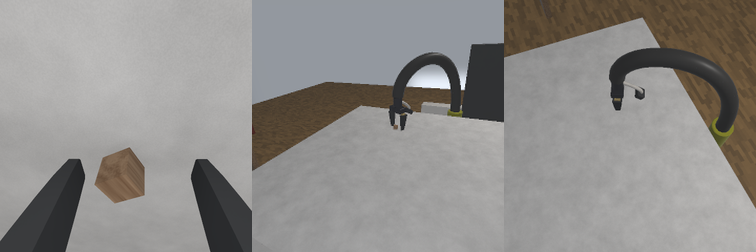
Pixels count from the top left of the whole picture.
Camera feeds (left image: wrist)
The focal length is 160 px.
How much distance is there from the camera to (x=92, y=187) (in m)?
0.128

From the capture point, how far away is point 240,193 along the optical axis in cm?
11.5

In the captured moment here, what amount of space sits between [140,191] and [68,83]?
70 millimetres

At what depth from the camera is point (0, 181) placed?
0.439ft

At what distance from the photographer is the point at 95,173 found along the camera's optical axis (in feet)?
0.384

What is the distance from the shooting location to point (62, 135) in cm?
10.0

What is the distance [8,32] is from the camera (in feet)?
0.231

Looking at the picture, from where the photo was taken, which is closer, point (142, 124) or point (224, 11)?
point (224, 11)

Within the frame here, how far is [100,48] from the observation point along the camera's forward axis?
2.73 inches

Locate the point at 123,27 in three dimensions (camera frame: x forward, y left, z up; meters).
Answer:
(0.064, 0.001, 0.040)

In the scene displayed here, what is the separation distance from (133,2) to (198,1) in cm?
2.4

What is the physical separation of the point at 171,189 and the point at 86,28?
11.6 centimetres

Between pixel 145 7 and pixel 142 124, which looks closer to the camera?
pixel 145 7

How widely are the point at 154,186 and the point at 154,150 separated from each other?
0.038 metres

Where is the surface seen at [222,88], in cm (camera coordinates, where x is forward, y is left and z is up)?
(7.3, -4.7, 1.8)

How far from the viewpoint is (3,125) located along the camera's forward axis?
100 millimetres
